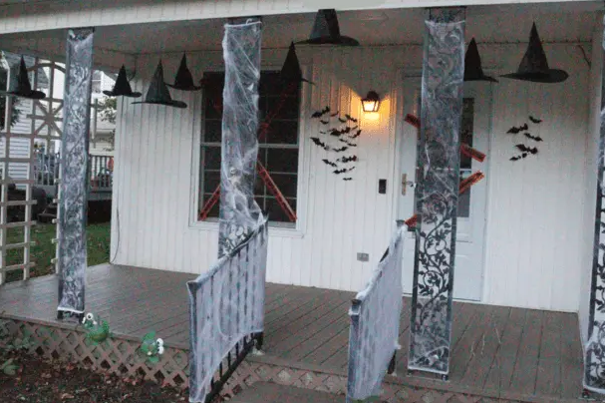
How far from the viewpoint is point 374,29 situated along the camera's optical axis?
5.81 meters

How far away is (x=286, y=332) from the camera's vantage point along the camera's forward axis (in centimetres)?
516

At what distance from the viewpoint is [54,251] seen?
10.5m

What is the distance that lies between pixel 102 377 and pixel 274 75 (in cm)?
376

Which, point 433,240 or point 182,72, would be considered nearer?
point 433,240

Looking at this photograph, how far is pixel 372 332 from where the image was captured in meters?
3.62

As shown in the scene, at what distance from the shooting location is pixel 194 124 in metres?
7.52

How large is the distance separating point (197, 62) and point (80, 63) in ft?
7.76

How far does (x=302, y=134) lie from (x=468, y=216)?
6.55ft

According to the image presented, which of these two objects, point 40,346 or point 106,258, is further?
point 106,258

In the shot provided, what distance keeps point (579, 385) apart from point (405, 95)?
11.2 feet

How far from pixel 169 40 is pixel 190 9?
2.00 meters

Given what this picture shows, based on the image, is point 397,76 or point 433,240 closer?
point 433,240

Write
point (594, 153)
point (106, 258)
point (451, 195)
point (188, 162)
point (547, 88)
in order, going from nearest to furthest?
point (451, 195)
point (594, 153)
point (547, 88)
point (188, 162)
point (106, 258)

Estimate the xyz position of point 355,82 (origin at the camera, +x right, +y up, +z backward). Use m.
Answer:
(0.56, 1.27, -6.75)

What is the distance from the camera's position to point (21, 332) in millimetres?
5485

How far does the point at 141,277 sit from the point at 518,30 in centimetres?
477

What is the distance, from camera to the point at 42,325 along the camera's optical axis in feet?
17.7

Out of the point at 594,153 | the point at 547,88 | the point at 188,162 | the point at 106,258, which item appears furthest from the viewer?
the point at 106,258

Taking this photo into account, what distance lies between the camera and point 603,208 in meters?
3.84

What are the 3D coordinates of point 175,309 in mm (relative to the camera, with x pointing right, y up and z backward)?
(-1156, -985, -5839)

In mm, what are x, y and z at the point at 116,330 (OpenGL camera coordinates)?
(-1497, -1035, -5138)

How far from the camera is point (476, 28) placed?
5714mm
